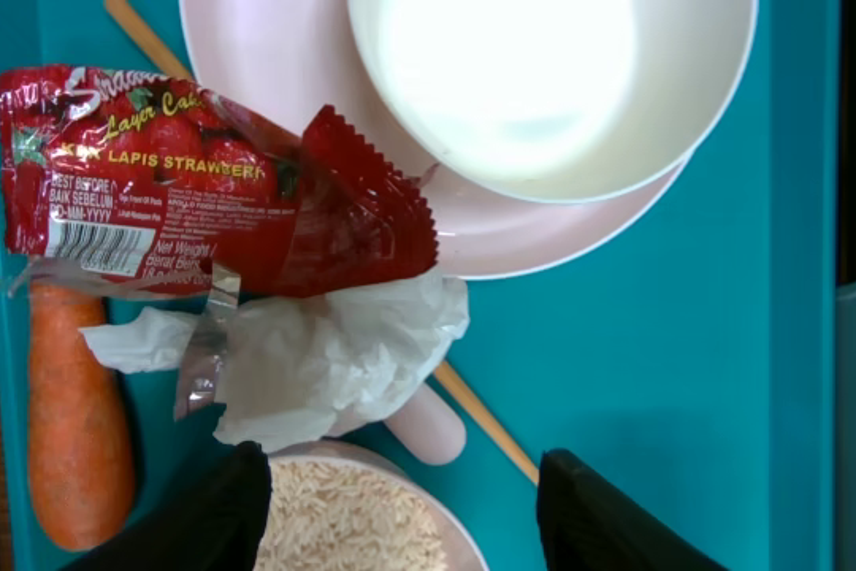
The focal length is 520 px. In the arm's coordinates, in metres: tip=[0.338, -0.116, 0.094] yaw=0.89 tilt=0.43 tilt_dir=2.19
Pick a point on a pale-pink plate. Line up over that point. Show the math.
Pale-pink plate: at (271, 48)
Going straight down, the gripper lands at: (379, 398)
Offset right in the image ≈ -0.035 m
Offset up in the image ≈ 0.111 m
Image right, in the arm's axes = (cos(yaw), sin(yaw)) = (cos(0.89), sin(0.89)) = (0.629, 0.777)
Image up, in the arm's axes = (-sin(yaw), cos(yaw)) = (-0.777, 0.629)
Move = offset right × image right + offset up × image up = -0.035 × (0.629, 0.777) + 0.111 × (-0.777, 0.629) = (-0.108, 0.043) m
Target = tip + move = (0.338, -0.116) + (-0.108, 0.043) = (0.230, -0.073) m
Length of the move = √((-0.108)² + 0.043²) = 0.116 m
Lined up before moving (within 0.02 m)? 0.116 ≥ 0.02, so no
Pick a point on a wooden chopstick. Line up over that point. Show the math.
Wooden chopstick: at (447, 378)
Going straight down, the gripper lands at: (379, 398)
Offset right in the image ≈ 0.029 m
Offset up in the image ≈ -0.005 m (measured in the arm's xy plane; from this camera angle, the point appears above the landing spot)
Image right, in the arm's axes = (cos(yaw), sin(yaw)) = (cos(0.89), sin(0.89)) = (0.629, 0.777)
Image up, in the arm's axes = (-sin(yaw), cos(yaw)) = (-0.777, 0.629)
Move = offset right × image right + offset up × image up = 0.029 × (0.629, 0.777) + (-0.005) × (-0.777, 0.629) = (0.022, 0.019) m
Target = tip + move = (0.338, -0.116) + (0.022, 0.019) = (0.360, -0.097) m
Length of the move = √(0.022² + 0.019²) = 0.029 m
Lined up before moving (within 0.02 m)? 0.029 ≥ 0.02, so no
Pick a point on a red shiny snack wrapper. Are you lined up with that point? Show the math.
Red shiny snack wrapper: at (162, 184)
Going straight down, the gripper lands at: (379, 398)
Offset right in the image ≈ -0.066 m
Offset up in the image ≈ 0.062 m
Image right, in the arm's axes = (cos(yaw), sin(yaw)) = (cos(0.89), sin(0.89)) = (0.629, 0.777)
Image up, in the arm's axes = (-sin(yaw), cos(yaw)) = (-0.777, 0.629)
Move = offset right × image right + offset up × image up = -0.066 × (0.629, 0.777) + 0.062 × (-0.777, 0.629) = (-0.090, -0.012) m
Target = tip + move = (0.338, -0.116) + (-0.090, -0.012) = (0.248, -0.128) m
Length of the move = √((-0.090)² + (-0.012)²) = 0.091 m
Lined up (within 0.02 m)? 0.091 ≥ 0.02, so no
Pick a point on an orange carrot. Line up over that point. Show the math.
Orange carrot: at (81, 478)
Going straight down, the gripper lands at: (379, 398)
Offset right in the image ≈ -0.092 m
Offset up in the image ≈ -0.029 m
Image right, in the arm's axes = (cos(yaw), sin(yaw)) = (cos(0.89), sin(0.89)) = (0.629, 0.777)
Image up, in the arm's axes = (-sin(yaw), cos(yaw)) = (-0.777, 0.629)
Move = offset right × image right + offset up × image up = -0.092 × (0.629, 0.777) + (-0.029) × (-0.777, 0.629) = (-0.035, -0.090) m
Target = tip + move = (0.338, -0.116) + (-0.035, -0.090) = (0.303, -0.206) m
Length of the move = √((-0.035)² + (-0.090)²) = 0.097 m
Lined up before moving (within 0.02 m)? 0.097 ≥ 0.02, so no
